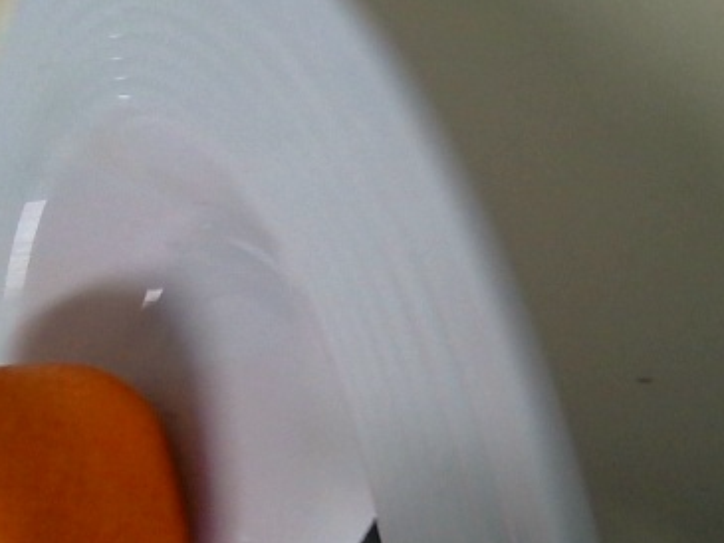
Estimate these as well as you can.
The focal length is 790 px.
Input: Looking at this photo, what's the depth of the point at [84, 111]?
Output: approximately 14.9 cm
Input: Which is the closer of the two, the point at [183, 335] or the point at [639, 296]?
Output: the point at [639, 296]
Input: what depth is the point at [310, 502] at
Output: approximately 13.5 cm
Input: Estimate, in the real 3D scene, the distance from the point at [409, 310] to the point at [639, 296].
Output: approximately 3.7 cm
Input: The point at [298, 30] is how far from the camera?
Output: approximately 8.3 cm
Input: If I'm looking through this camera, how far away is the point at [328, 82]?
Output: approximately 8.0 cm
